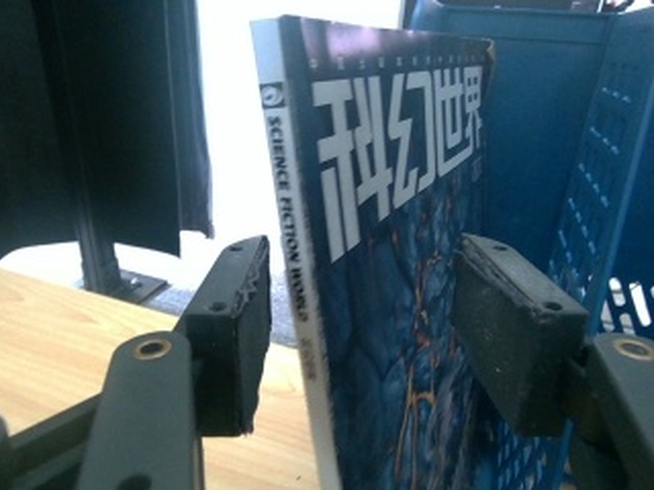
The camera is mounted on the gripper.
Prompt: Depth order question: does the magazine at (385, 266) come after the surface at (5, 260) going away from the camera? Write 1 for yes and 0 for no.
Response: 0

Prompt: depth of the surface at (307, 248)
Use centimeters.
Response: 9.6

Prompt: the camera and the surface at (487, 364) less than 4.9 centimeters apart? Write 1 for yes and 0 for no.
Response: 0

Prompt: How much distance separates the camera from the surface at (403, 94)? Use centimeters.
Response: 13.5

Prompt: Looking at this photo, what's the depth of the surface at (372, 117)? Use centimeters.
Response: 11.8

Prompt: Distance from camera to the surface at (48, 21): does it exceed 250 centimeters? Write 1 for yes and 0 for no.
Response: 0

